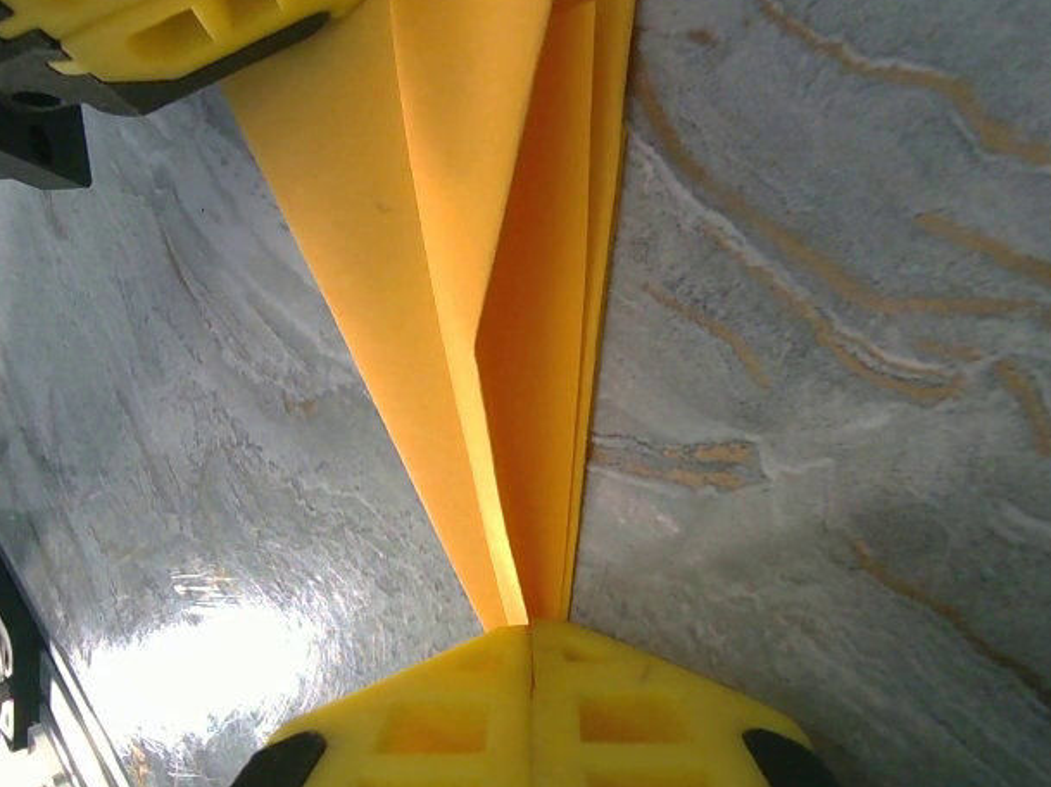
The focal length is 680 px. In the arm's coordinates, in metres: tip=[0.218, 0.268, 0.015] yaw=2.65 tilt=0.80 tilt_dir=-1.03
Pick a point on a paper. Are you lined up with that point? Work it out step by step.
Paper: pixel (434, 138)
Spot straight below the gripper: (548, 650)
Error right in the picture ≈ -0.014 m
Error up in the picture ≈ 0.073 m
Picture right, in the arm's axes = (cos(yaw), sin(yaw)) = (cos(2.65), sin(2.65)) = (-0.882, 0.472)
Picture up, in the arm's axes = (-sin(yaw), cos(yaw)) = (-0.472, -0.882)
Move = error right * picture right + error up * picture up = -0.014 * (-0.882, 0.472) + 0.073 * (-0.472, -0.882) = (-0.022, -0.071) m
Goal = tip + move = (0.218, 0.268) + (-0.022, -0.071) = (0.196, 0.197) m
Length of the move = sqrt((-0.022)^2 + (-0.071)^2) = 0.074 m
Lined up (within 0.02 m)? 0.074 >= 0.02, so no
